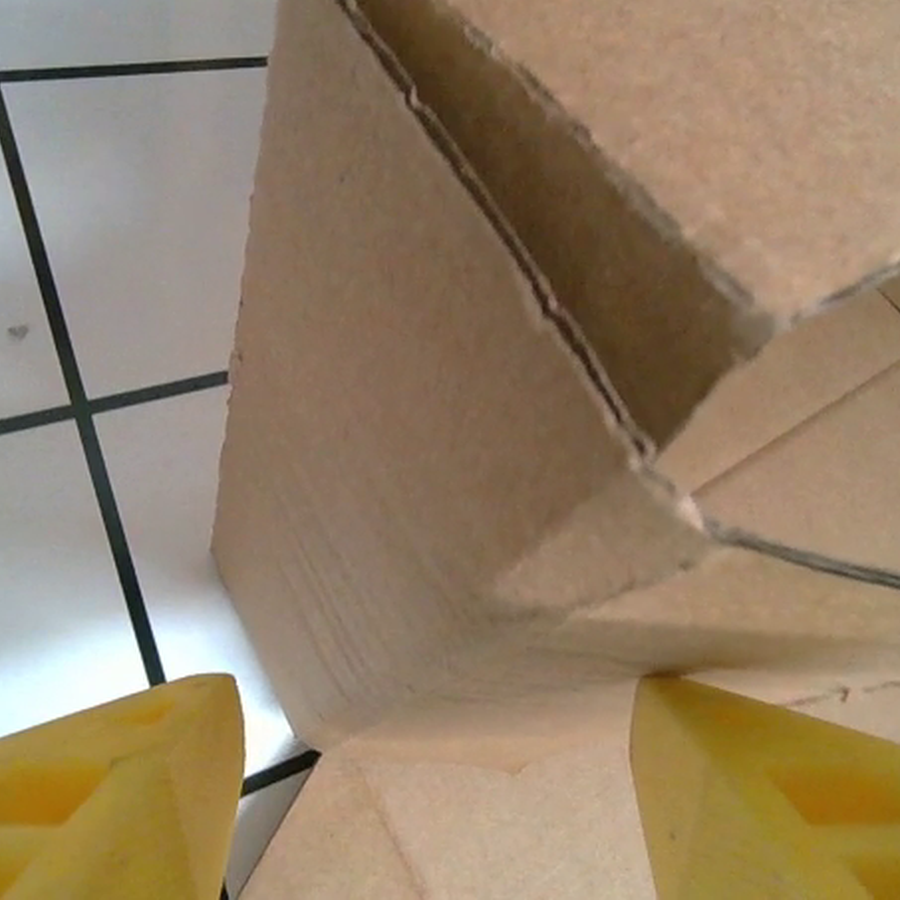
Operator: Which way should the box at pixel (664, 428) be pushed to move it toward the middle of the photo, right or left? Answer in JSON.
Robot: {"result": "left"}
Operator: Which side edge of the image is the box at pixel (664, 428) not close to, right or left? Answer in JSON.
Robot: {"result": "left"}
